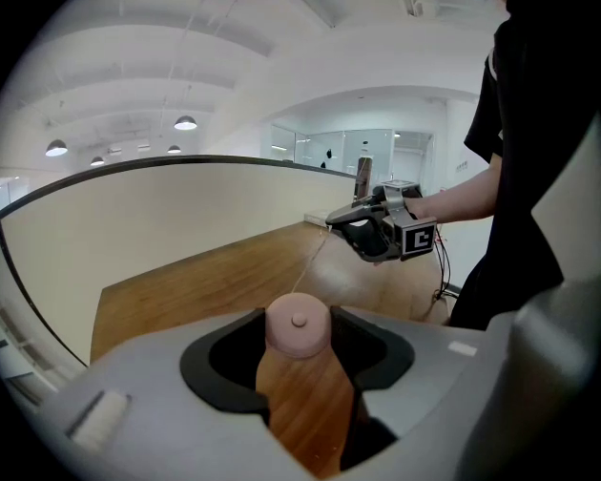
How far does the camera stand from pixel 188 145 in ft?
11.24

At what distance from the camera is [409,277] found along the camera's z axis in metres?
0.32

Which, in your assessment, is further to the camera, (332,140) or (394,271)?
(332,140)

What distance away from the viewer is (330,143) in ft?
12.34

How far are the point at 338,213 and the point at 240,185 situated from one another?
33.0cm

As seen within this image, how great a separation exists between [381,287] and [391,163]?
12.942 ft

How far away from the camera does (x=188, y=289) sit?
24.5cm

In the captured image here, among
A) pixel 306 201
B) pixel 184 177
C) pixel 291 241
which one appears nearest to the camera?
pixel 184 177

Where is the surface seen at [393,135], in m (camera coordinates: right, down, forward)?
(2.296, -2.591, 2.681)

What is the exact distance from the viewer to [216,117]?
2.94 meters

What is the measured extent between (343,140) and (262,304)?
4.58 m

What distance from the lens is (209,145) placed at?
343.3 cm

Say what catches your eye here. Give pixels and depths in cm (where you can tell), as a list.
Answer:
- thin pale tape (318, 250): 43.1 cm
- cable (443, 275)
- round pink tape measure (298, 326): 8.7 cm

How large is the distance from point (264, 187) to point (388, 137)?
401.2 cm

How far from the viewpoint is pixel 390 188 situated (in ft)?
0.74

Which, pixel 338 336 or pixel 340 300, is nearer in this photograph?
pixel 338 336

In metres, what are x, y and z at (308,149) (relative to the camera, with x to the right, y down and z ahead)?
(0.272, -3.013, 4.252)

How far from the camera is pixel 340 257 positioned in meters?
0.41
